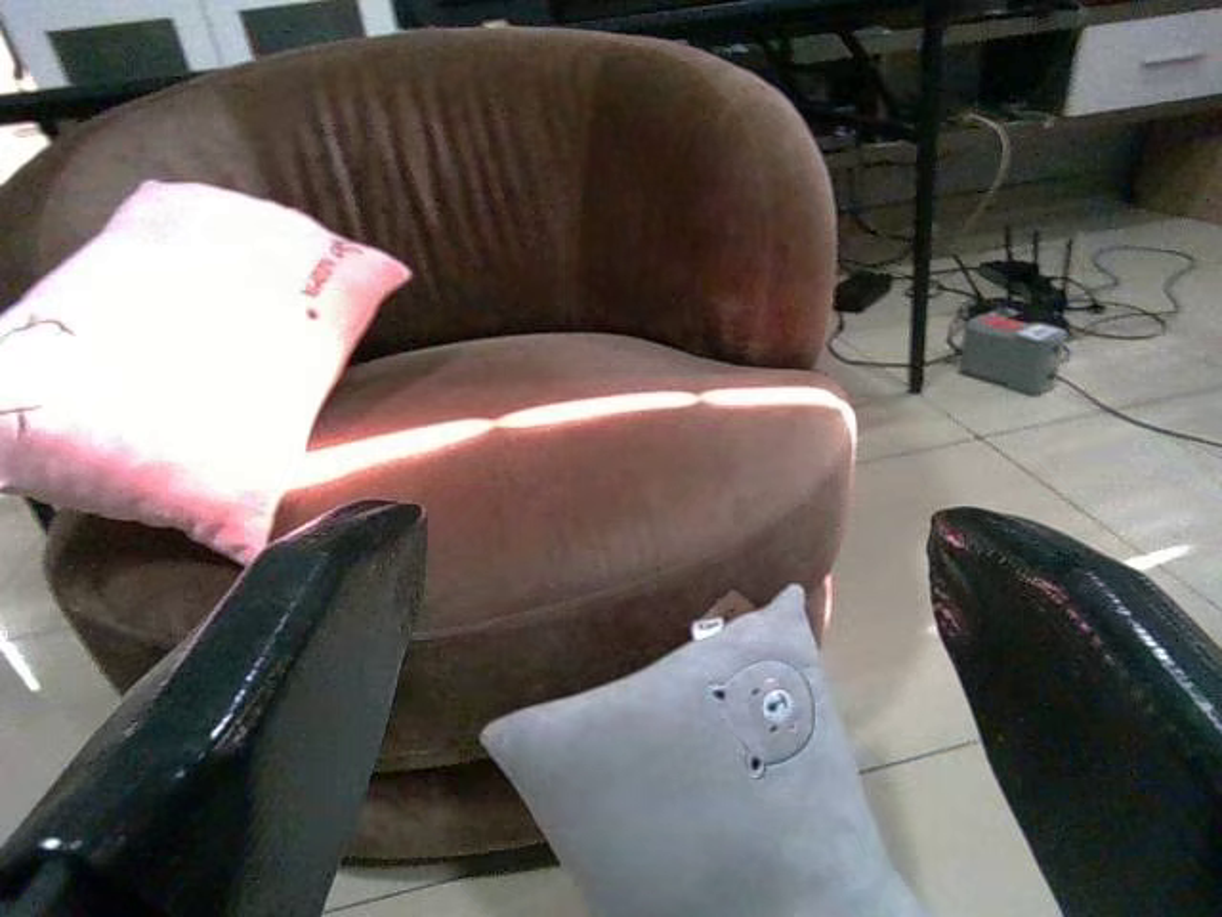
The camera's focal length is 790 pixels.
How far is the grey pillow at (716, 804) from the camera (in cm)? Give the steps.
True size ≈ 22.5 cm
Edges: (561, 864), (852, 753)
Apparent size = √((852 - 561)² + (864 - 753)²) = 311 px
Depth = focal length · true size / apparent size = 790 · 22.5 / 311 = 57.2 cm
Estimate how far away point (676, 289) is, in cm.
87.7
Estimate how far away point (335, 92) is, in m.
0.93
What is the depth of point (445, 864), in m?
0.76
